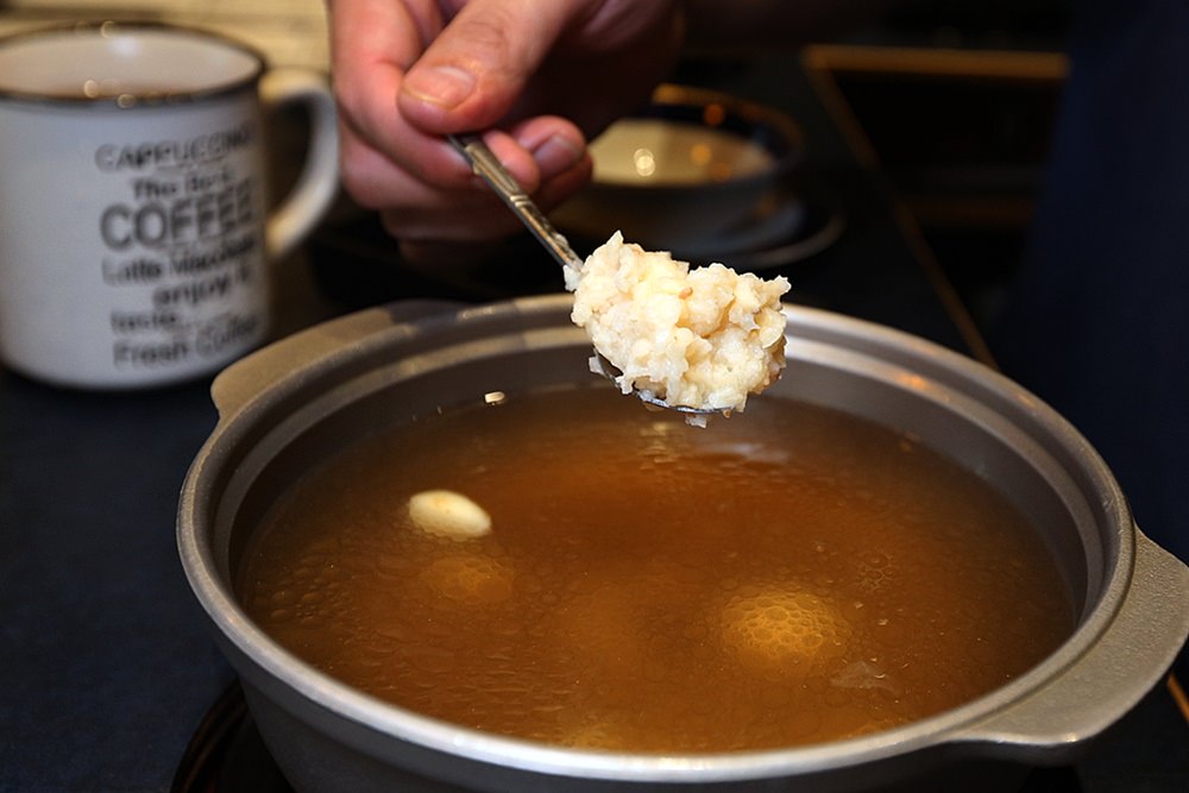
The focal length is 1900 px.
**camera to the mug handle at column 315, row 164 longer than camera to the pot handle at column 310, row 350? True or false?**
true

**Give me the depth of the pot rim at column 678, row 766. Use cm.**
I'd say 38.5cm.

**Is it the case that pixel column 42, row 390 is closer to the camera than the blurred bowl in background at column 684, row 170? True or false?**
true

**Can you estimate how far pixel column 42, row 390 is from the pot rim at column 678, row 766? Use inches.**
Looks like 13.0in.

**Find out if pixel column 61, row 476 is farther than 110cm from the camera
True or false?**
false

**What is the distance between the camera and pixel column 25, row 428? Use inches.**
That's 24.2in.

